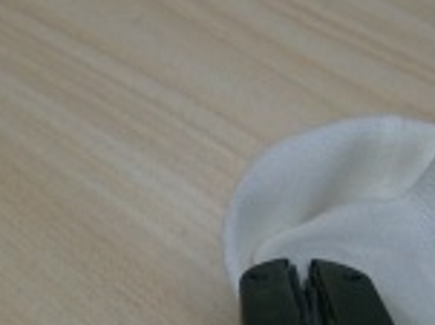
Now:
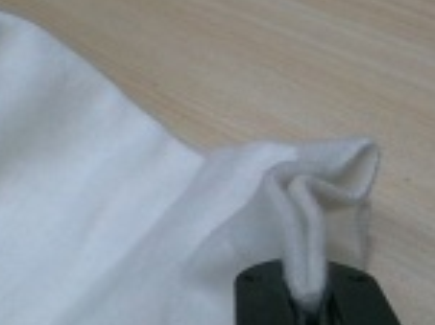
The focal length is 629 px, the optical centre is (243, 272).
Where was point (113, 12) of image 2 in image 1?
out of view
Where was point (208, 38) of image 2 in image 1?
[50, 235]
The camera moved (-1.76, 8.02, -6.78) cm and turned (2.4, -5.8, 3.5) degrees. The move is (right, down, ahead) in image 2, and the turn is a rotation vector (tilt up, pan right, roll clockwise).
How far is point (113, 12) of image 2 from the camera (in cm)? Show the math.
Match in image 1: out of view, so can't triangulate
Depth ~ 23.1 cm
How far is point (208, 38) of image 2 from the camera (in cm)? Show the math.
Match in image 1: (50, 235)
Lens distortion: small
Without the rotation = (50, 235) rotated by (-2.4, 5.8, -3.5) degrees = (117, 272)
Shift in y = 272 - 38 = 234 px
Pixels from centre = 272 - 272 = 0 px
Depth = (focal length * move down - pixels from centre * move ahead) / shift = (629 * 8.02 - 0 * (-6.78)) / 234 = (5044.58 - 0) / 234 = 5044.58 / 234 = 21.6 cm
